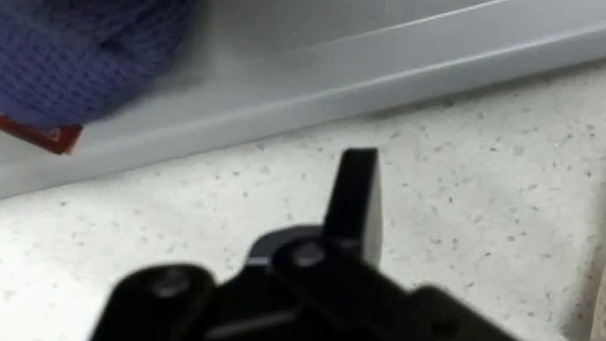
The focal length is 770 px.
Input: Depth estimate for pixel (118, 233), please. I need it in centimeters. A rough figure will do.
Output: 31 centimeters.
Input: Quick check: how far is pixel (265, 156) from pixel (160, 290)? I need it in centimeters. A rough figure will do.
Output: They're about 17 centimeters apart.
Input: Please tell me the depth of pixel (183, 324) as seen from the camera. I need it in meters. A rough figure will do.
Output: 0.10 meters.
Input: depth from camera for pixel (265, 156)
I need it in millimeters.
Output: Close to 281 millimeters.
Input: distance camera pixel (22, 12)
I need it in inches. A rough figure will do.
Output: 8 inches.
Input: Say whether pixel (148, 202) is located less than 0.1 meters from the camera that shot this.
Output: no
